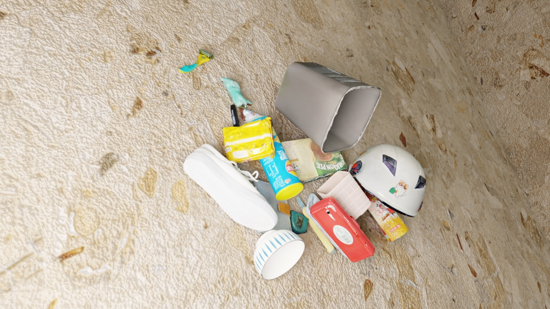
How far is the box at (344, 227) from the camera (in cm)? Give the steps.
Endpoints: (310, 193), (366, 258)
Actual span ~ 22.3 cm
Span in pixels = sqrt((366 - 310)**2 + (258 - 193)**2) = 86 px
Focal length ~ 390 px
Depth = focal length * actual span / span in pixels = 390 * 22.3 / 86 = 101.1 cm
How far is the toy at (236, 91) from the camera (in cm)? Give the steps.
Endpoints: (224, 77), (245, 107)
Actual span ~ 9.6 cm
Span in pixels = sqrt((245 - 224)**2 + (107 - 77)**2) = 37 px
Depth = focal length * actual span / span in pixels = 390 * 9.6 / 37 = 101.2 cm
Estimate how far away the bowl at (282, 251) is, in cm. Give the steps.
Endpoints: (253, 254), (302, 254)
Actual span ~ 10.6 cm
Span in pixels = 302 - 253 = 49 px
Depth = focal length * actual span / span in pixels = 390 * 10.6 / 49 = 84.4 cm
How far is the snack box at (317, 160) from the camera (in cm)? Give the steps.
Endpoints: (293, 167), (340, 151)
Actual span ~ 13.9 cm
Span in pixels = sqrt((340 - 293)**2 + (167 - 151)**2) = 50 px
Depth = focal length * actual span / span in pixels = 390 * 13.9 / 50 = 108.4 cm
